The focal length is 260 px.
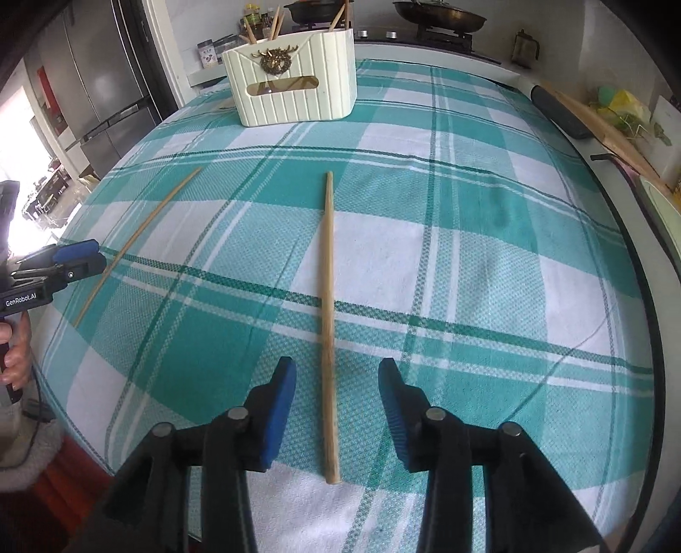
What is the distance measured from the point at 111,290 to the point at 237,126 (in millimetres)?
282

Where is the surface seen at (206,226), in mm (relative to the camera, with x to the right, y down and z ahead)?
(-111, -58, 201)

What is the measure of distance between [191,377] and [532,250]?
262 millimetres

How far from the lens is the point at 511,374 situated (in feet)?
0.406

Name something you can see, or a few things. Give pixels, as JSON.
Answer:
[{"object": "long wooden board", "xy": [604, 136]}, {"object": "black bar", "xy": [559, 113]}, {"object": "fridge", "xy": [98, 76]}]

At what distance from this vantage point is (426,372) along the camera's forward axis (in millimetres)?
132

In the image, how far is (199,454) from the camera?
6.3 centimetres

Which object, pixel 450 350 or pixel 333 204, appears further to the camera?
pixel 333 204

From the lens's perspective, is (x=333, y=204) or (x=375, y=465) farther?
(x=333, y=204)

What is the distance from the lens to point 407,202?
0.195 m

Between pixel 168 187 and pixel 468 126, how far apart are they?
390mm

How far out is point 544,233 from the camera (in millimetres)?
171

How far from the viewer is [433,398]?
0.409 ft

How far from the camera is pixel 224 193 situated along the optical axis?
22.2cm

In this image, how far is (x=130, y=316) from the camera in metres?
0.164

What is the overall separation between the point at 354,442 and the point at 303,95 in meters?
0.350

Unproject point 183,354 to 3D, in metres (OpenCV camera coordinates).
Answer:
(-0.099, 0.039, 0.146)

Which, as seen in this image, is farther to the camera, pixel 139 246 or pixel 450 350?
pixel 139 246
